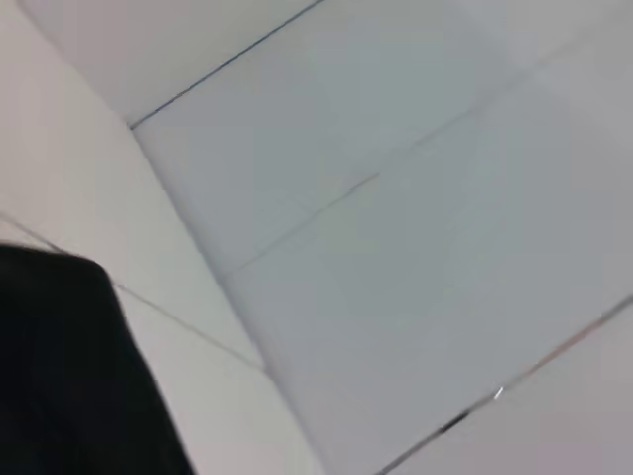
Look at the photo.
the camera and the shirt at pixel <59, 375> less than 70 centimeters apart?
yes
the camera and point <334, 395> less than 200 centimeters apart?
yes
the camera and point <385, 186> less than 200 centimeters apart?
yes
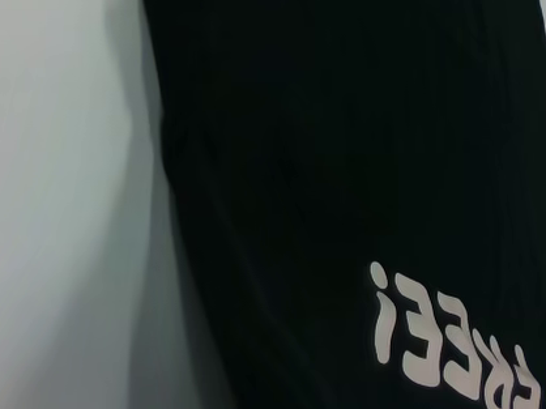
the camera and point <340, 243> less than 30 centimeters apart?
no
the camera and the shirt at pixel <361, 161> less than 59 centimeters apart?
yes
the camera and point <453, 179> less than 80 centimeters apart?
yes
